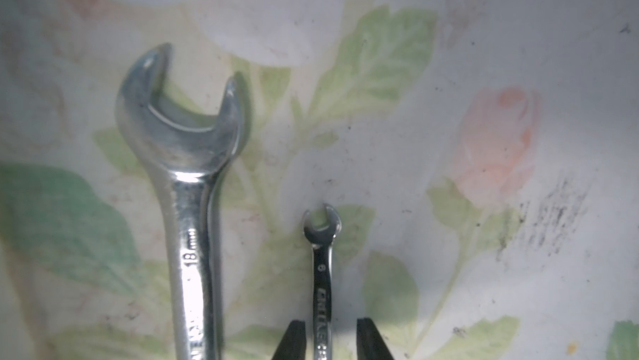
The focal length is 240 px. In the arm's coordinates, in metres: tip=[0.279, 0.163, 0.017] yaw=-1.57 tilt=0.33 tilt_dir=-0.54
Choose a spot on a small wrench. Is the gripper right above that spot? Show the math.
Small wrench: at (320, 237)
Where the gripper would land: (322, 318)
Offset right in the image ≈ -0.001 m
Offset up in the image ≈ 0.033 m
Image right, in the arm's axes = (cos(yaw), sin(yaw)) = (cos(-1.57), sin(-1.57)) = (0.001, -1.000)
Image up, in the arm's axes = (-sin(yaw), cos(yaw)) = (1.000, 0.001)
Move = offset right · image right + offset up · image up = -0.001 · (0.001, -1.000) + 0.033 · (1.000, 0.001) = (0.033, 0.001) m
Target = tip + move = (0.279, 0.163) + (0.033, 0.001) = (0.312, 0.164) m
Length of the move = √(0.033² + 0.001²) = 0.033 m
Lined up (within 0.02 m)? 0.033 ≥ 0.02, so no
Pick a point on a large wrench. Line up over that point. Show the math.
Large wrench: at (184, 155)
Where the gripper would land: (322, 318)
Offset right in the image ≈ -0.046 m
Offset up in the image ≈ 0.063 m
Image right, in the arm's axes = (cos(yaw), sin(yaw)) = (cos(-1.57), sin(-1.57)) = (0.001, -1.000)
Image up, in the arm's axes = (-sin(yaw), cos(yaw)) = (1.000, 0.001)
Move = offset right · image right + offset up · image up = -0.046 · (0.001, -1.000) + 0.063 · (1.000, 0.001) = (0.063, 0.046) m
Target = tip + move = (0.279, 0.163) + (0.063, 0.046) = (0.342, 0.209) m
Length of the move = √(0.063² + 0.046²) = 0.078 m
Lined up to begin with (within 0.02 m)? 0.078 ≥ 0.02, so no
